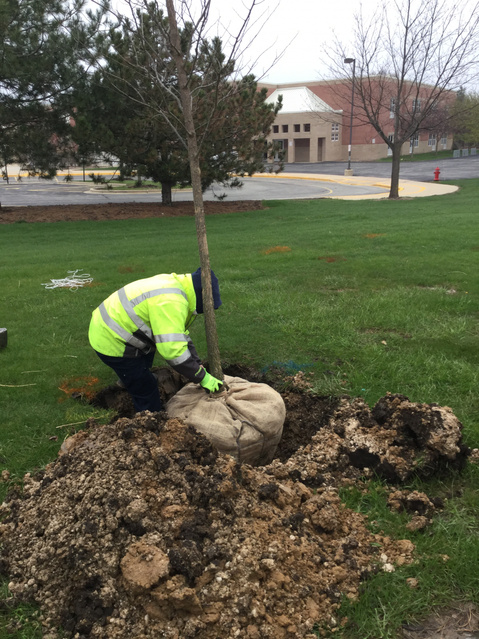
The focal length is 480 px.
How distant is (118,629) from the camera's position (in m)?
2.06

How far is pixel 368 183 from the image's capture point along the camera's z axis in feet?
97.4

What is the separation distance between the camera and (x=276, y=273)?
7797 mm

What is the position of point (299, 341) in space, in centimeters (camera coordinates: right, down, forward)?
(63, 23, 504)

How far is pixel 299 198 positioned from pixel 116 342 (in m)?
19.8

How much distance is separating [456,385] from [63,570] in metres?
3.15

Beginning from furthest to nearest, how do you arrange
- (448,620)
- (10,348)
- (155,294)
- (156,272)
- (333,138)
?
1. (333,138)
2. (156,272)
3. (10,348)
4. (155,294)
5. (448,620)

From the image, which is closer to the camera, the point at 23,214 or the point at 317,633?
the point at 317,633

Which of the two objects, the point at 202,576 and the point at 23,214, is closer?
the point at 202,576

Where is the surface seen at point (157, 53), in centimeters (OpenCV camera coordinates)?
(-65, -212, 384)

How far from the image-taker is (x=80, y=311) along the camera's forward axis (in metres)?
6.24

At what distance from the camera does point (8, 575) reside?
2.42m

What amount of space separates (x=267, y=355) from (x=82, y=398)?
176cm

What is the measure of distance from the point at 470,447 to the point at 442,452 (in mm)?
426

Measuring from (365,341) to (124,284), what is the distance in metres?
3.98

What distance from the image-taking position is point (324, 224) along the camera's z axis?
13.3 meters

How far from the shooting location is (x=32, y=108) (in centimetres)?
1350

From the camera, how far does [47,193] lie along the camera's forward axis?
27.8 meters

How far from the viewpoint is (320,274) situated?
758 centimetres

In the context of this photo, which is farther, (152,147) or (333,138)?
(333,138)

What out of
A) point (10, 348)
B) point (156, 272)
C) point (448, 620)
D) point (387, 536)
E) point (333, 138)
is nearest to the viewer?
point (448, 620)

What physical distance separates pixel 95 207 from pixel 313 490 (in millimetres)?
17067

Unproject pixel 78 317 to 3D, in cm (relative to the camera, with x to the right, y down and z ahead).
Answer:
(-201, -3, 604)
